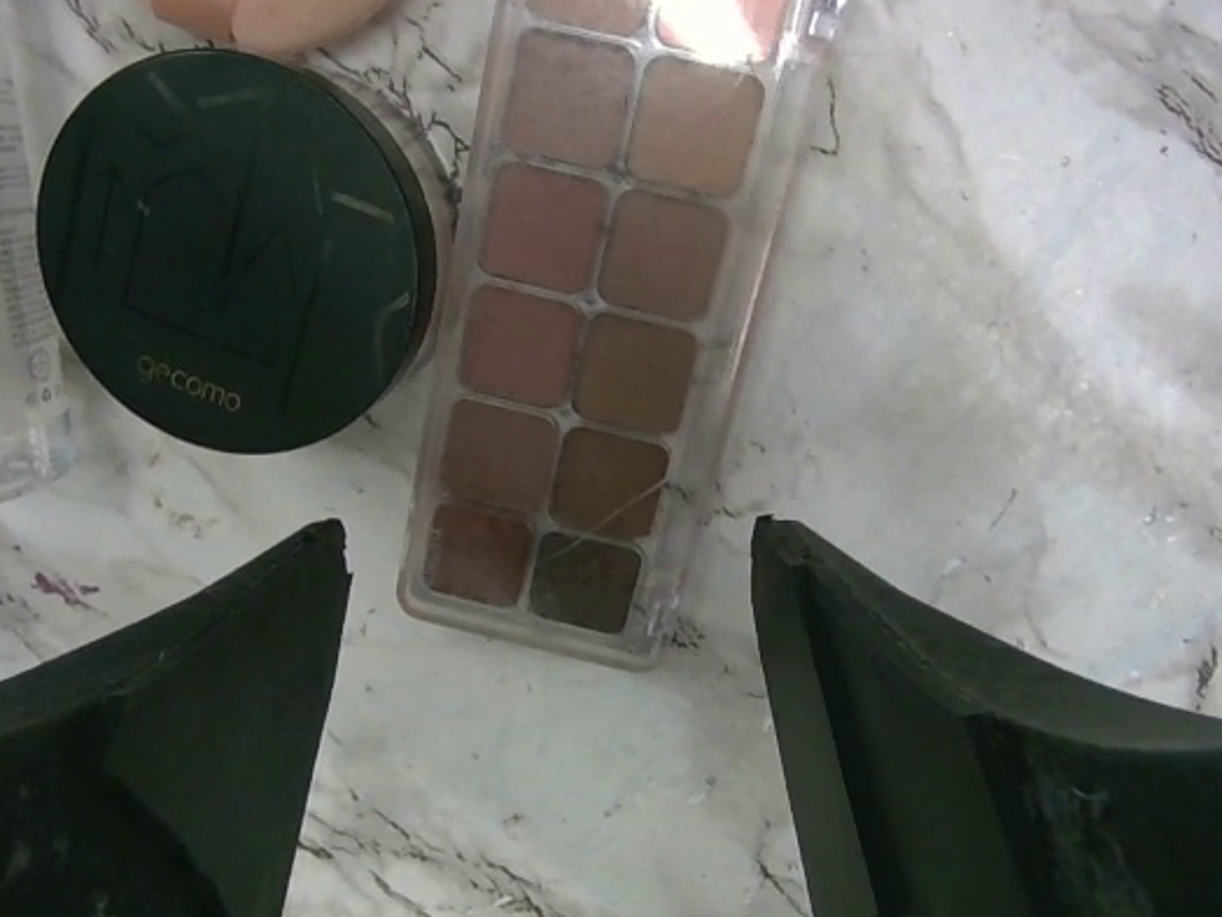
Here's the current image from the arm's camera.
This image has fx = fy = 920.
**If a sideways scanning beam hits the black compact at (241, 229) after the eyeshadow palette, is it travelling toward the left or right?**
left

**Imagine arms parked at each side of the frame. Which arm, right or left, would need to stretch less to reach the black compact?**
left

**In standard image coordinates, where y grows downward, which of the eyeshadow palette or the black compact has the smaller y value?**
the eyeshadow palette

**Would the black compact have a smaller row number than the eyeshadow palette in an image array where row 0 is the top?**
no

